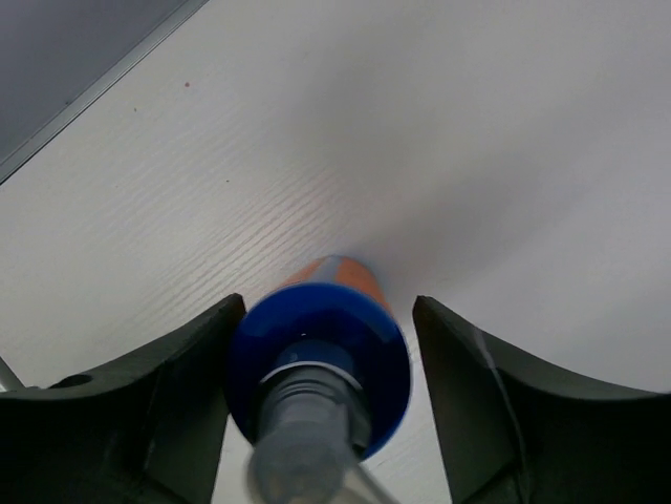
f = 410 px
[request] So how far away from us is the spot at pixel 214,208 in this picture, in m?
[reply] 0.249
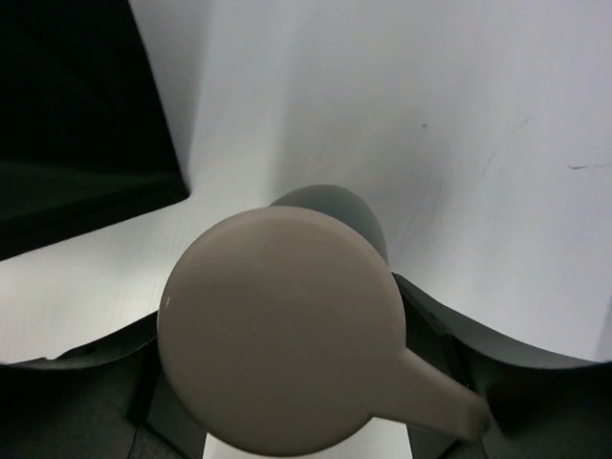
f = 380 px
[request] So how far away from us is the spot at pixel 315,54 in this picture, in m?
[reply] 0.267
